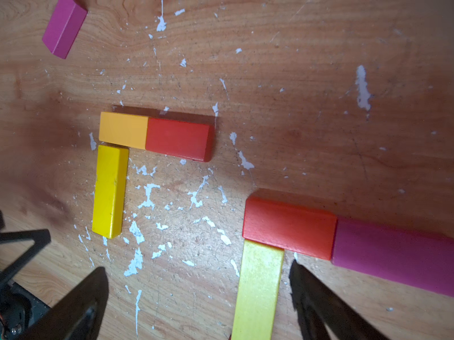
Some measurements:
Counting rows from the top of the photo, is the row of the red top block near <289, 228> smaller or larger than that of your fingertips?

The row number is smaller for the red top block near <289, 228>.

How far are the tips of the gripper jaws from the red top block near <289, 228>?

I estimate 7.5 cm.

